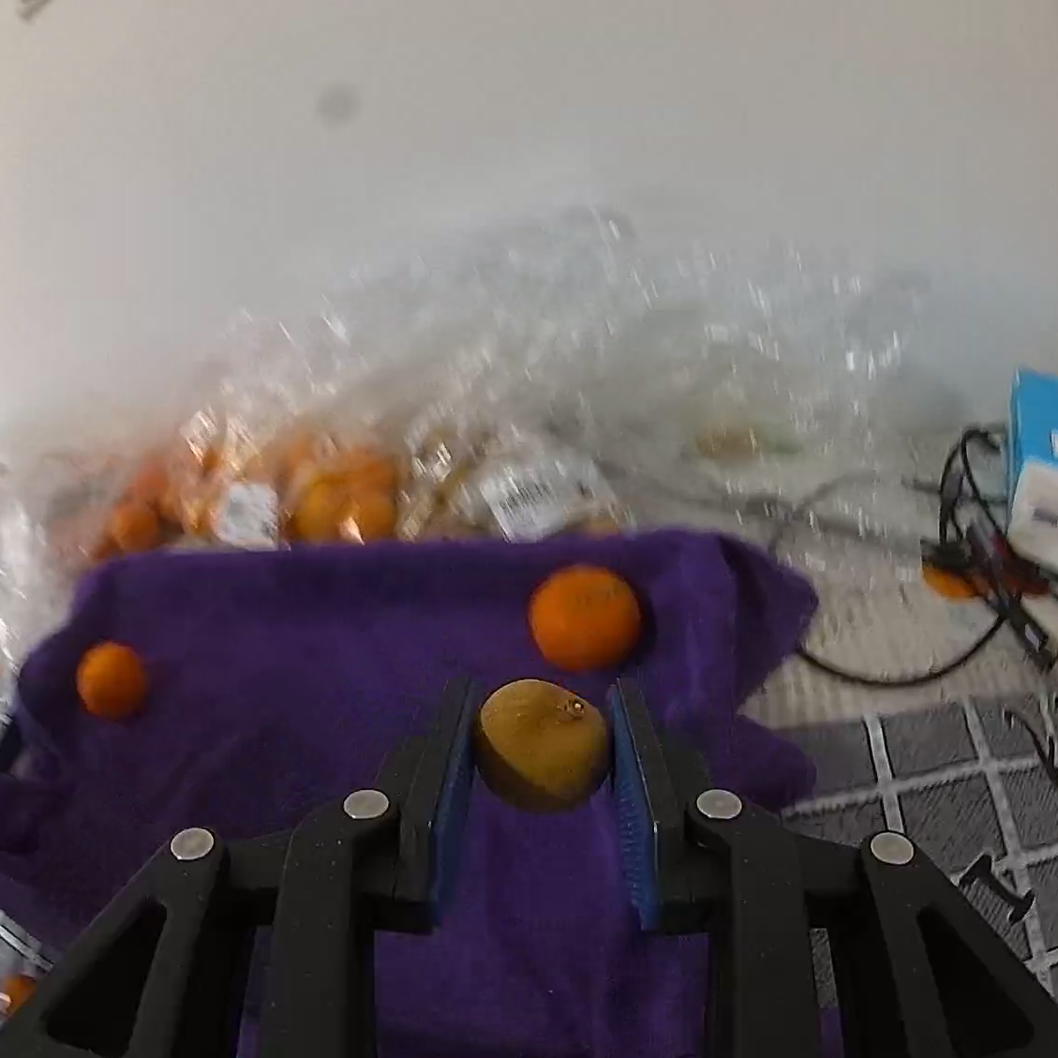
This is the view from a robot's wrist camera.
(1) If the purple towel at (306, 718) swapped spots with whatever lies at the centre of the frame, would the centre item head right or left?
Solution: Left
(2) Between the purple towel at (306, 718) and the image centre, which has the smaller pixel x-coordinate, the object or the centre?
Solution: The object
